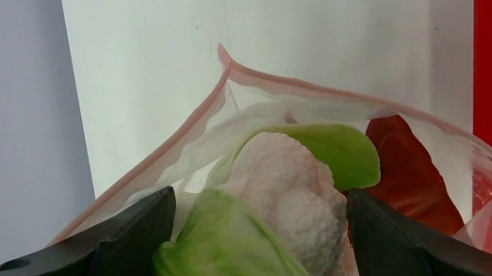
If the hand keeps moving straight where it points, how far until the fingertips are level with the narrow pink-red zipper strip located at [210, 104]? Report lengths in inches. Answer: 8.8 in
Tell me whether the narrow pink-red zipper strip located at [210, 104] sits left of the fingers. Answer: yes
